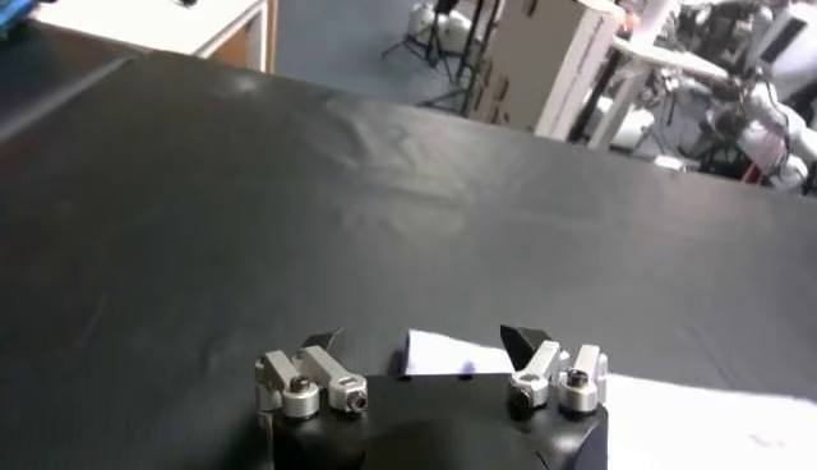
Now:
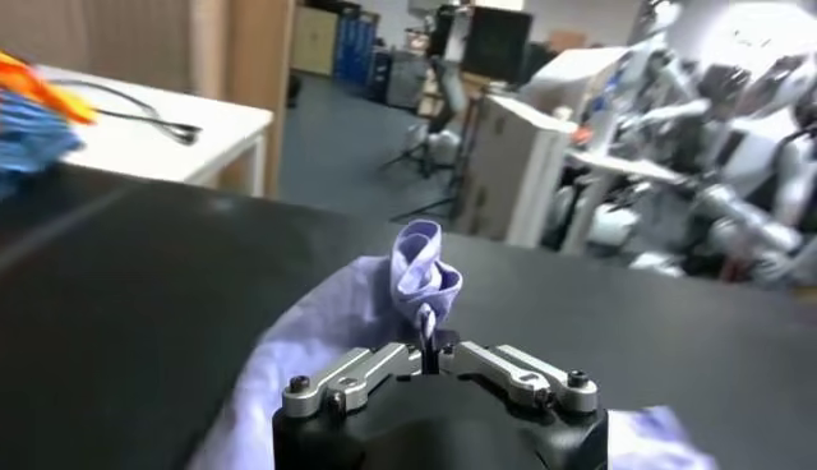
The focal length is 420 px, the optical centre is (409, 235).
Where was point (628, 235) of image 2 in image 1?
[642, 137]
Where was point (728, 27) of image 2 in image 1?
out of view
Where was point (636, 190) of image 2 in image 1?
[668, 87]
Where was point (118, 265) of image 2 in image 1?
[135, 155]
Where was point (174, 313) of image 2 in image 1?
[218, 218]
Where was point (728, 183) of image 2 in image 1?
[771, 82]
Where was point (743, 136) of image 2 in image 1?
[801, 26]
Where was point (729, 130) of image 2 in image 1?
[786, 19]
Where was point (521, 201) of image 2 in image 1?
[553, 94]
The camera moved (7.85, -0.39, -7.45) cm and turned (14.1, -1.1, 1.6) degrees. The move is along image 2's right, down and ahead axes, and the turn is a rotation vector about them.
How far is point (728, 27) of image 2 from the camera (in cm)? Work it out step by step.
In image 1: out of view, so can't triangulate
Estimated depth ≈ 595.0 cm
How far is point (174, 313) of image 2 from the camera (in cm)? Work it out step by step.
In image 1: (218, 218)
Lens distortion: small
With the camera's turn undone = (218, 218) rotated by (-14.1, 1.1, -1.6) degrees = (225, 328)
Shift in x = 225 - 174 = 51 px
Pixels from centre = 225 - 409 = -184 px
Depth = (focal length · move right - pixels from centre · move ahead) / shift = (420 · 7.85 - (-184) · (-7.45)) / 51 = (3297 - 1370.8) / 51 = 1926.2 / 51 = 37.8 cm
